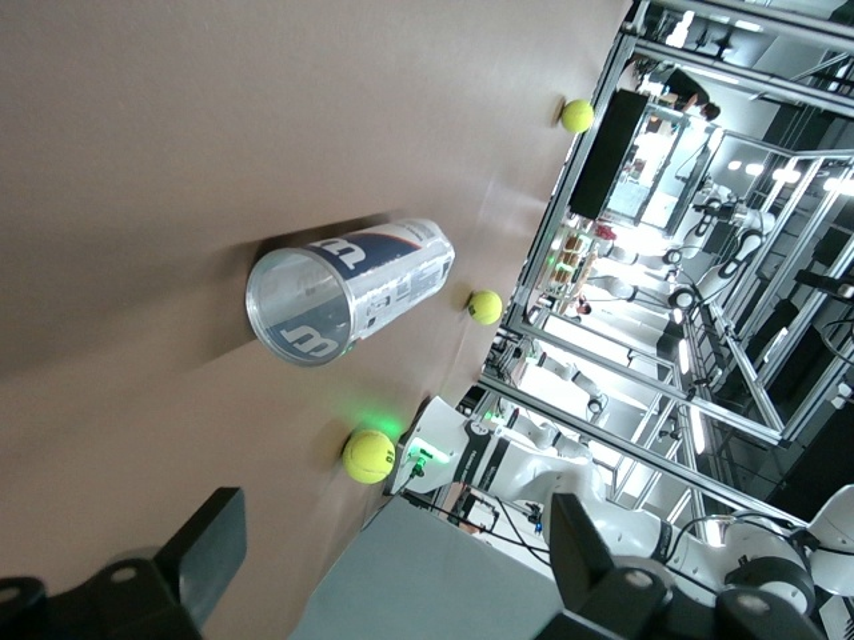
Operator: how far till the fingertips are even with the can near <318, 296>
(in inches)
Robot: I'd say 6.2 inches.
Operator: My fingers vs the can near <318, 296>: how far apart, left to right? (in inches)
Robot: Should be 2.3 inches to the left.
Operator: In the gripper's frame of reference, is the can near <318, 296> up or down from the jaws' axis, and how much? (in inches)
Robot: Move the gripper 2.6 inches up.
